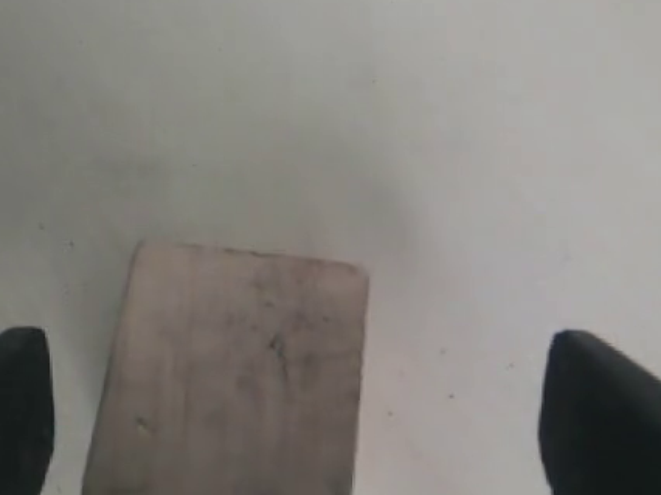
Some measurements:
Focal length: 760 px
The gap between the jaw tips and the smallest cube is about 0.01 meters.
